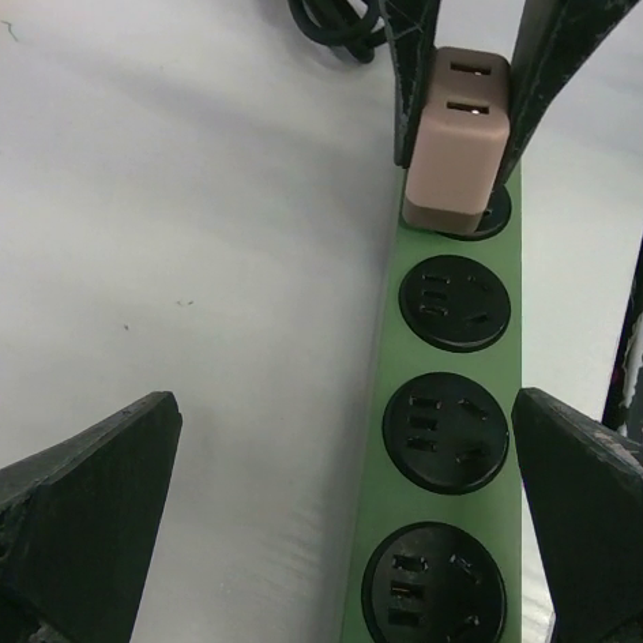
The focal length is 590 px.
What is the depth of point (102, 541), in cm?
10.3
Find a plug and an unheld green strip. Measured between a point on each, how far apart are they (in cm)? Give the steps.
Plug: at (462, 132), depth ~ 16.6 cm
Unheld green strip: at (394, 504), depth ~ 15.9 cm
Offset in the image plane ~ 10.5 cm
Depth offset = 16.6 - 15.9 = 0.7 cm
Distance = sqrt(offset in the image plane**2 + depth offset**2) = sqrt(10.5**2 + 0.7**2) = 10.5 cm
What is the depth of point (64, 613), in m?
0.089
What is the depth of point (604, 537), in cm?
9.7
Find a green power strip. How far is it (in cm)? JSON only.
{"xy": [422, 606], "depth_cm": 14.4}
